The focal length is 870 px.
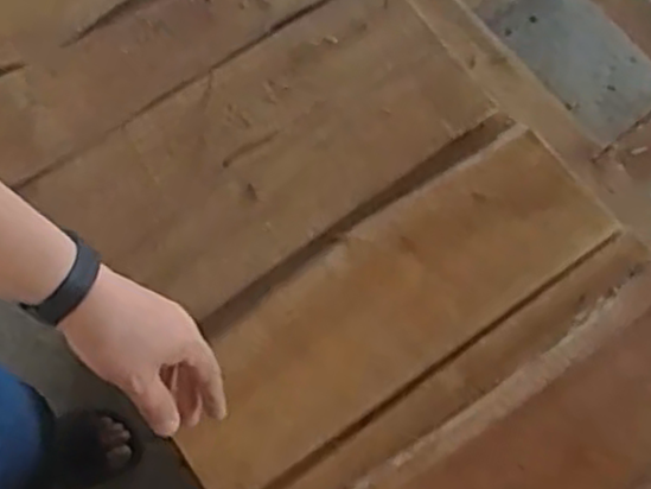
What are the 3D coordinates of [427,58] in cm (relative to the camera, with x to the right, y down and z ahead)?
(11.5, -21.3, 99.8)

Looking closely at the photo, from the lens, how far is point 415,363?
87.9 cm

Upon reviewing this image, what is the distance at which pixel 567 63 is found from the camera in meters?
1.613

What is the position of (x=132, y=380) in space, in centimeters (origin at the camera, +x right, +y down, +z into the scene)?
(-12.4, 8.7, 55.5)

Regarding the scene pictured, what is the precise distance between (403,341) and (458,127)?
0.251m

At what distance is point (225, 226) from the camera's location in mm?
933

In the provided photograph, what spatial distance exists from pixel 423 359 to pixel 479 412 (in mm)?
71

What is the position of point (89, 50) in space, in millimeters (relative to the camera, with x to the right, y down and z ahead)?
(-277, -228, 986)

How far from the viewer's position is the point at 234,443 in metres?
0.842

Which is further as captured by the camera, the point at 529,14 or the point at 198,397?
the point at 529,14

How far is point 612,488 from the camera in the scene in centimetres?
83.8

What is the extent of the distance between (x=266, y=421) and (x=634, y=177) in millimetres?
825

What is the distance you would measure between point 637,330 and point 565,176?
171 mm

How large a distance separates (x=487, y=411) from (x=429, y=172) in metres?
0.257

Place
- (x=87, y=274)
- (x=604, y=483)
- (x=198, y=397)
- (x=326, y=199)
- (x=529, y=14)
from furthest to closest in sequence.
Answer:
(x=529, y=14), (x=326, y=199), (x=604, y=483), (x=198, y=397), (x=87, y=274)

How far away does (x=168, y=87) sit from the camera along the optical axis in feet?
3.214

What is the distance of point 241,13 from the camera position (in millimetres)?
1018

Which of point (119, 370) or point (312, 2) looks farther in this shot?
point (312, 2)

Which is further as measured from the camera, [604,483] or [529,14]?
[529,14]

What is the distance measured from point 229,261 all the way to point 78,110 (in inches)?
9.83

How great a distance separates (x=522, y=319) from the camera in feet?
2.937

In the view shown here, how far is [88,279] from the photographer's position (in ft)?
1.731

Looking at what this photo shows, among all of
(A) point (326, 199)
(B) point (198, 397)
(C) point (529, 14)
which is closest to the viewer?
(B) point (198, 397)
